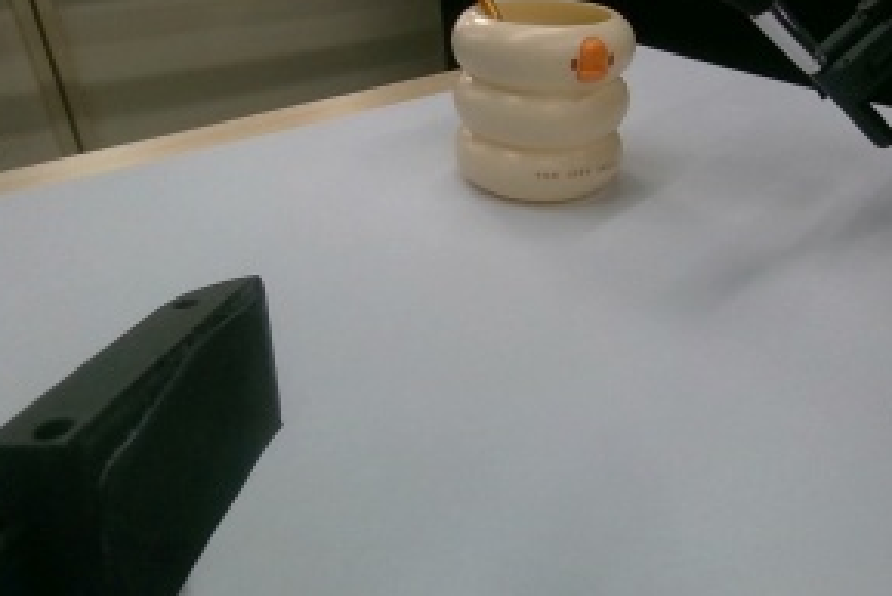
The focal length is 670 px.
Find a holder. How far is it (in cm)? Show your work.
Pixel: (541, 103)
Edges: (455, 98), (628, 98)
Size in pixels = 628 - 455 = 173 px
Actual size ≈ 9.6 cm
Depth = focal length · actual size / size in pixels = 670 · 9.6 / 173 = 37.2 cm
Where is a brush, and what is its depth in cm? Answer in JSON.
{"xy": [776, 10], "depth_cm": 30.0}
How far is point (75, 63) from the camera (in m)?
1.295
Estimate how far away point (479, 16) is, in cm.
35.8
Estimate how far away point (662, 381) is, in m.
0.256
